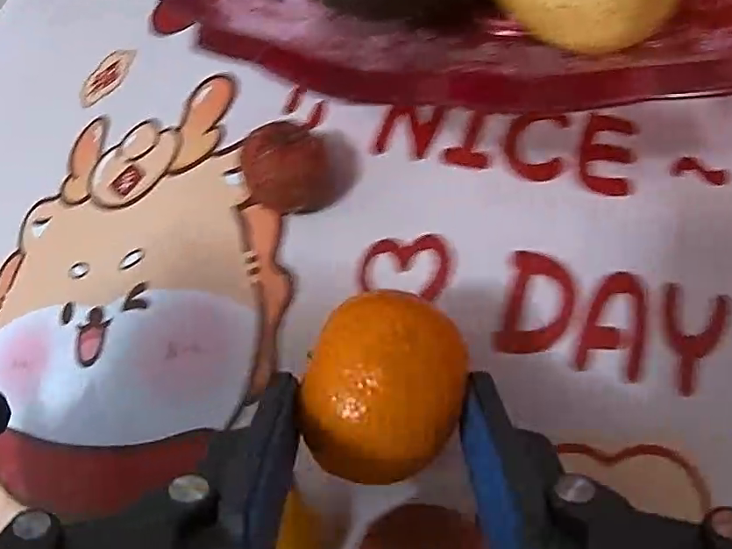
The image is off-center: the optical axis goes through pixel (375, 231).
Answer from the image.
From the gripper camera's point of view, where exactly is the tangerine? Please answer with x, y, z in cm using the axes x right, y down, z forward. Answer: [0.1, 2.7, 10.2]
